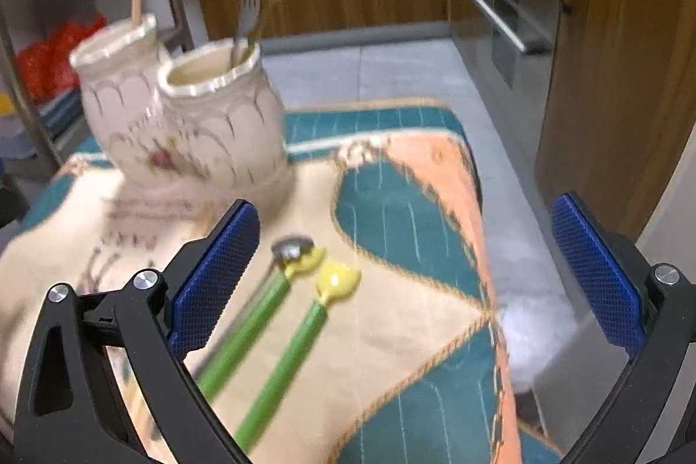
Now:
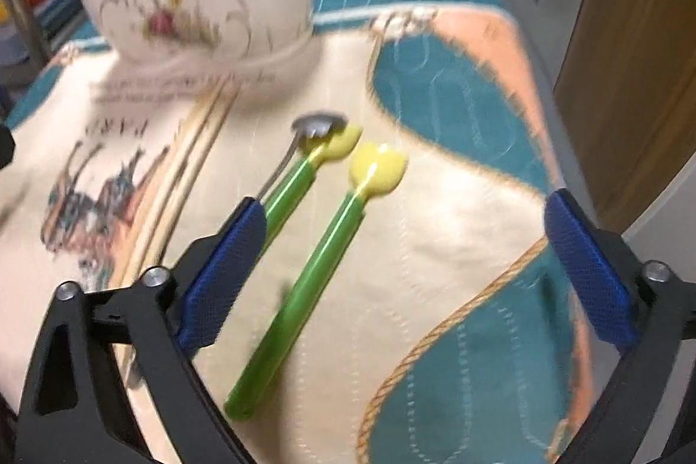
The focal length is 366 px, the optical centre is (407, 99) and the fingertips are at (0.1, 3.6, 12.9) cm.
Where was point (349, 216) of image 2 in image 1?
[315, 317]
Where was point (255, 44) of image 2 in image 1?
[240, 180]
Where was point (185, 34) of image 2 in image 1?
[181, 168]
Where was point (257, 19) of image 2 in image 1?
[239, 162]
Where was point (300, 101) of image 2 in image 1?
[278, 225]
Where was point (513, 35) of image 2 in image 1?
[456, 156]
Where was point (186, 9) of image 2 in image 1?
[181, 151]
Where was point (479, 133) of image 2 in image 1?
[420, 248]
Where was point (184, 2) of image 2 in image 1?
[179, 145]
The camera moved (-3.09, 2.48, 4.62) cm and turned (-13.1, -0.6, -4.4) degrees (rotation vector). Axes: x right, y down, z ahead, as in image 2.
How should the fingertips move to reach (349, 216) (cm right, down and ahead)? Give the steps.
Same point in image 1: (315, 317)
Lens distortion: too large to triangulate
Depth ≈ 14.3 cm
Right of the camera ≈ -2.4 cm
Down from the camera ≈ 4.8 cm
Offset = (right, down, depth) - fingertips = (-2.4, 4.8, 14.3) - (0.1, 3.6, 12.9) = (-2.5, 1.2, 1.4) cm
Between the fingers? maybe
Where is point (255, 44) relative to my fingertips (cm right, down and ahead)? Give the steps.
Same point in image 1: (240, 180)
Lens distortion: too large to triangulate
Depth ≈ 20.1 cm
Right of the camera ≈ -8.9 cm
Down from the camera ≈ -3.2 cm
Offset = (right, down, depth) - fingertips = (-8.9, -3.2, 20.1) - (0.1, 3.6, 12.9) = (-9.0, -6.8, 7.2) cm
Between the fingers? no
